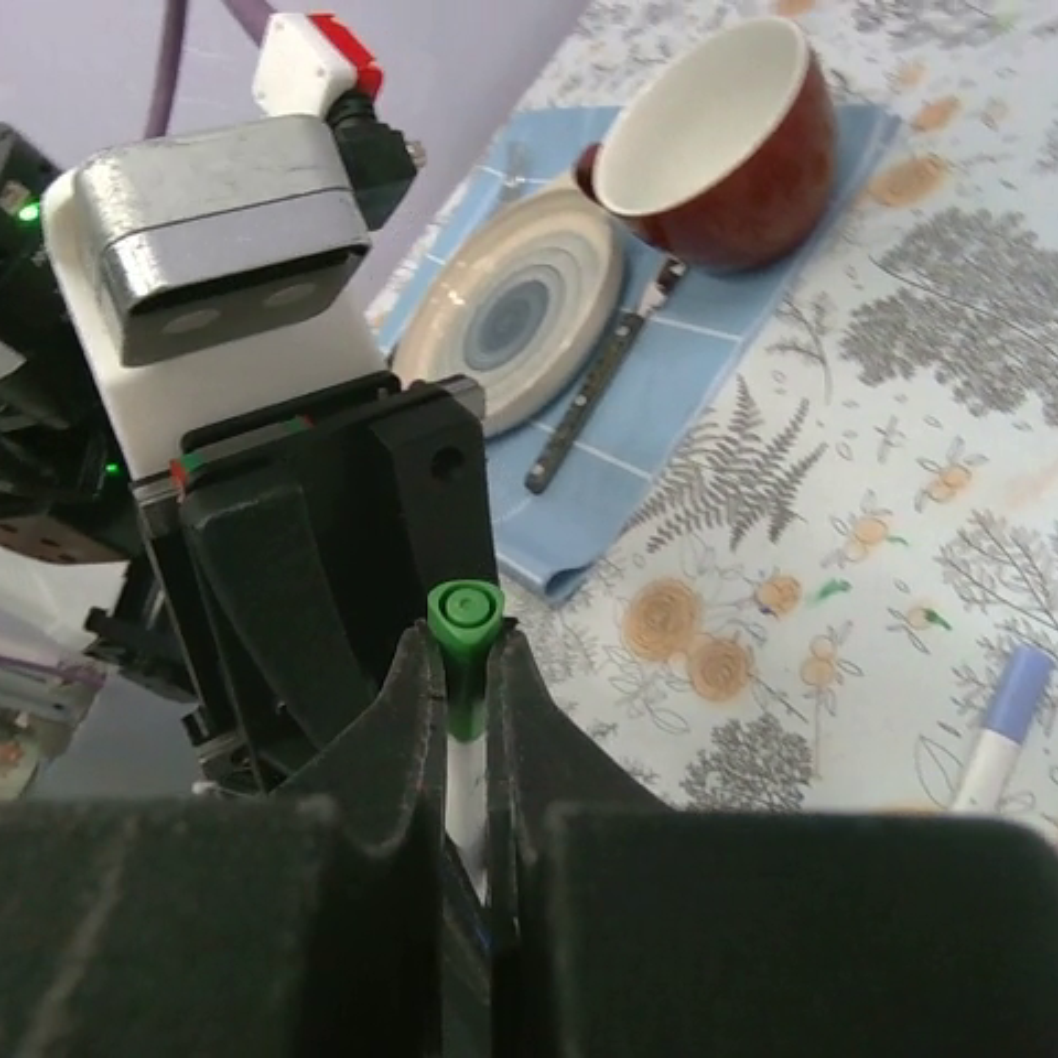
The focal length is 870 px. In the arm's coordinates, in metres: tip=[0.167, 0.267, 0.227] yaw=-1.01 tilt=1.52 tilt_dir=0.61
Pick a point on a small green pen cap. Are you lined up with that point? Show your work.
Small green pen cap: pixel (463, 607)
Where the gripper would land if lowered straight down: (921, 889)
Offset right in the picture ≈ 0.009 m, after correcting for the viewing angle (in raw pixels, the point is left of the landing spot)
Offset up in the picture ≈ 0.000 m
Picture right, in the arm's axes = (cos(yaw), sin(yaw)) = (cos(-1.01), sin(-1.01)) = (0.532, -0.847)
Picture up, in the arm's axes = (-sin(yaw), cos(yaw)) = (0.847, 0.532)
Move = offset right × picture right + offset up × picture up = 0.009 × (0.532, -0.847) + 0.000 × (0.847, 0.532) = (0.005, -0.008) m
Goal = tip + move = (0.167, 0.267) + (0.005, -0.008) = (0.172, 0.259) m
Length of the move = √(0.005² + (-0.008)²) = 0.009 m
Lined up (within 0.02 m)? 0.009 < 0.02, so yes
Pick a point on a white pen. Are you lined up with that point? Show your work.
White pen: pixel (1006, 721)
Where the gripper would land if lowered straight down: (921, 889)
Offset right in the picture ≈ 0.043 m
Offset up in the picture ≈ 0.042 m
Picture right, in the arm's axes = (cos(yaw), sin(yaw)) = (cos(-1.01), sin(-1.01)) = (0.532, -0.847)
Picture up, in the arm's axes = (-sin(yaw), cos(yaw)) = (0.847, 0.532)
Move = offset right × picture right + offset up × picture up = 0.043 × (0.532, -0.847) + 0.042 × (0.847, 0.532) = (0.058, -0.014) m
Goal = tip + move = (0.167, 0.267) + (0.058, -0.014) = (0.225, 0.253) m
Length of the move = √(0.058² + (-0.014)²) = 0.060 m
Lined up (within 0.02 m)? 0.060 ≥ 0.02, so no
